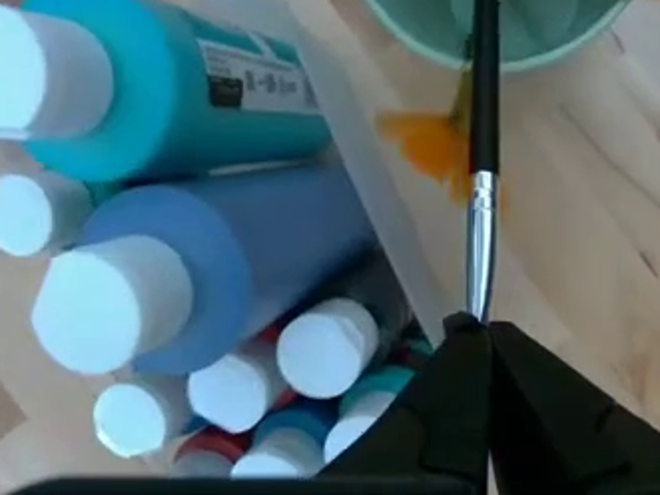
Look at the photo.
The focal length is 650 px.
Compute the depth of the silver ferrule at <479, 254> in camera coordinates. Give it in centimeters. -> 10.9 cm.
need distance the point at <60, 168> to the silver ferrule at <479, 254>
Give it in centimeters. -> 11.6 cm.
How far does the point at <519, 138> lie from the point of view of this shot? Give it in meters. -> 0.266 m.
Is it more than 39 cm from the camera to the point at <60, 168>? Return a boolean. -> False
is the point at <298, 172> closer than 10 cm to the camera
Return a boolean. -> False
